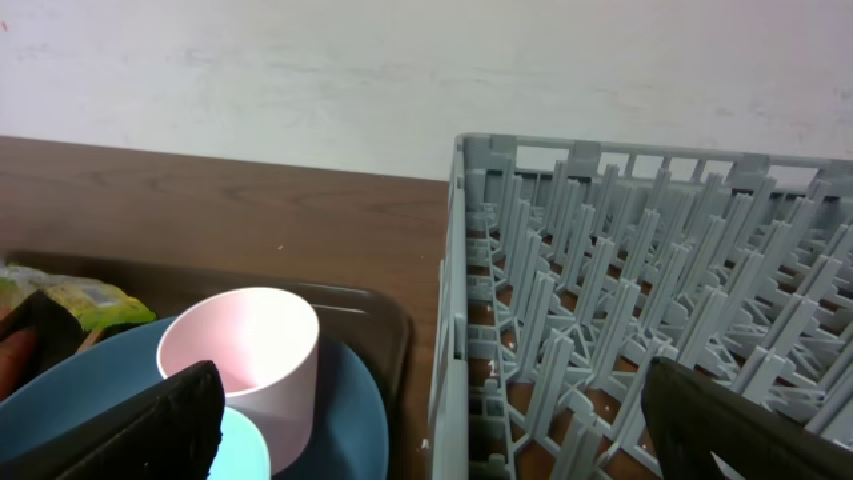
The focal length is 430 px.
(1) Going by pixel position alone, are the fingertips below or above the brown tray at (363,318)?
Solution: Below
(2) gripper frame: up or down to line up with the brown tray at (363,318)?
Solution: Down
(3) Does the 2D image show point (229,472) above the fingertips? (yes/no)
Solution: No
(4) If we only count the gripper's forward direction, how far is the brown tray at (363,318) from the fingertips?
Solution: 0.226 m
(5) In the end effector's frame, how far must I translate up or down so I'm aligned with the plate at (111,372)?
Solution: Down by 0.105 m
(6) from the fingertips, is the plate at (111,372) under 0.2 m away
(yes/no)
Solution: No
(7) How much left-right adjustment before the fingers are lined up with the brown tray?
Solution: Left by 0.051 m
